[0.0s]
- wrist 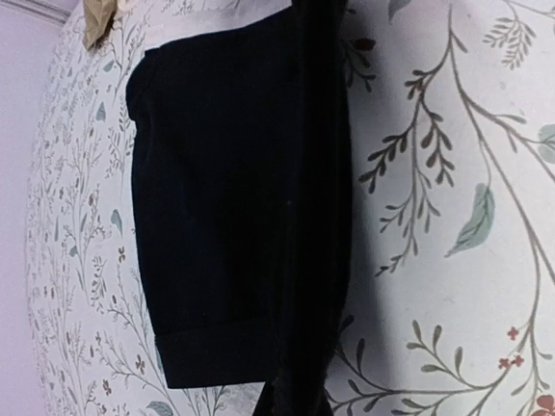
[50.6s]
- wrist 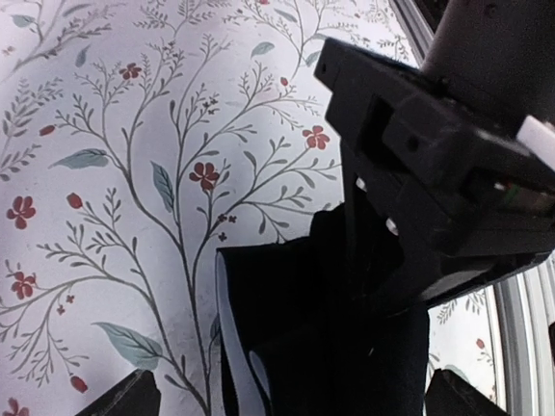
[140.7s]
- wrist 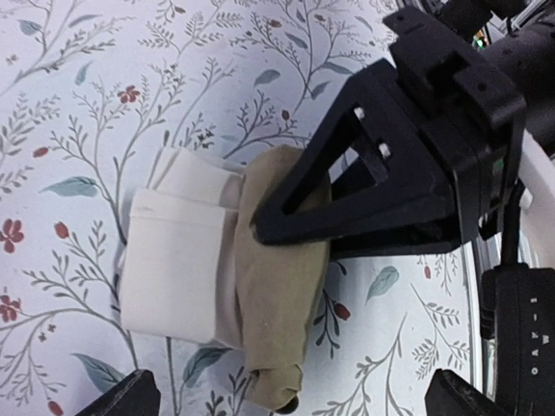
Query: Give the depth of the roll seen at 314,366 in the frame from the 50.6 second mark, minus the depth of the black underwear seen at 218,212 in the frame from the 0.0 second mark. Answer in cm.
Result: -4.1
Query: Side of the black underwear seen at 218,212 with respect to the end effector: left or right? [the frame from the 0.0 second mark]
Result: left
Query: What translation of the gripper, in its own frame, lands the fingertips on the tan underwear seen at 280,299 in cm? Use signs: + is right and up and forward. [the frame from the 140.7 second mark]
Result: [-0.5, 0.9, 3.6]
